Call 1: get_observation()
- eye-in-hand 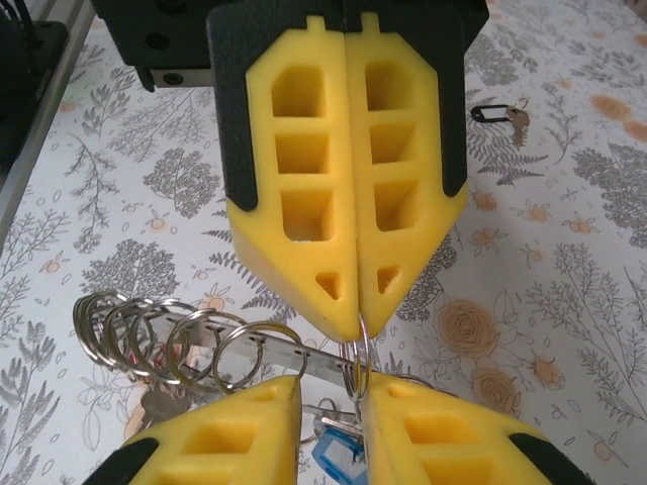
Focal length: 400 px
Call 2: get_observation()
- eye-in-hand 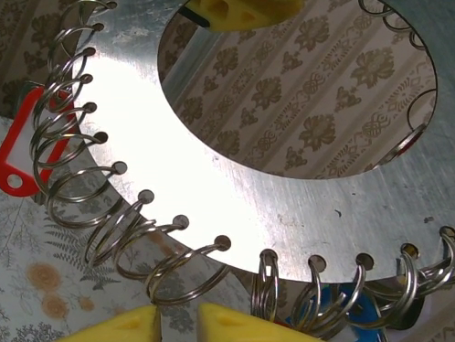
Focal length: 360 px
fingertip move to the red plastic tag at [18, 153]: Left 6.3 centimeters, up 2.3 centimeters, forward 6.5 centimeters.
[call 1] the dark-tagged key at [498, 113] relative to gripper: Right 17.4 centimeters, up 2.2 centimeters, forward 34.0 centimeters.
